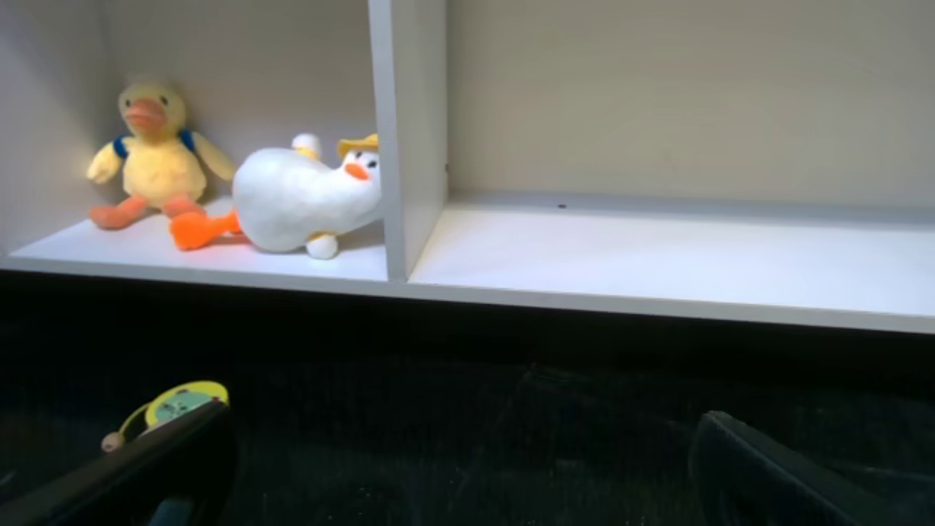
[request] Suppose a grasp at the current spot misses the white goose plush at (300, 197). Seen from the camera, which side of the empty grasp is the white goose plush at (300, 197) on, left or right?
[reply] Left
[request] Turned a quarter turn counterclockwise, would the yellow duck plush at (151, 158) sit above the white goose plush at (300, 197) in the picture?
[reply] No
